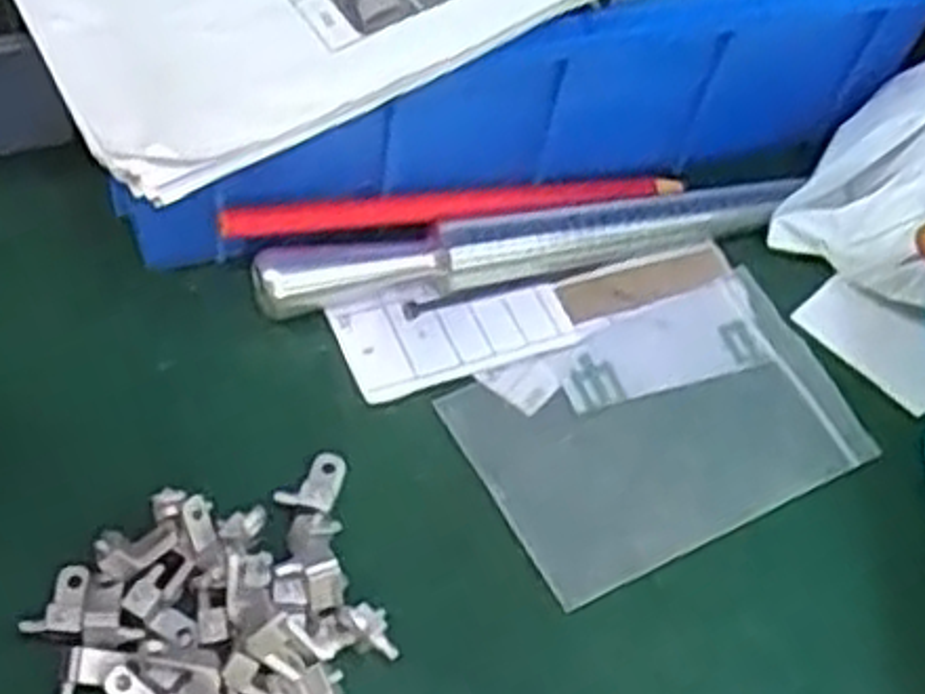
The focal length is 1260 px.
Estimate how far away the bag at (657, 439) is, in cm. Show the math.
Edge pixels: (498, 509), (811, 352)
Actual size ≈ 11.1 cm
Apparent size = √((811 - 498)² + (509 - 352)²) = 350 px
Depth = focal length × actual size / apparent size = 1260 × 11.1 / 350 = 40.0 cm
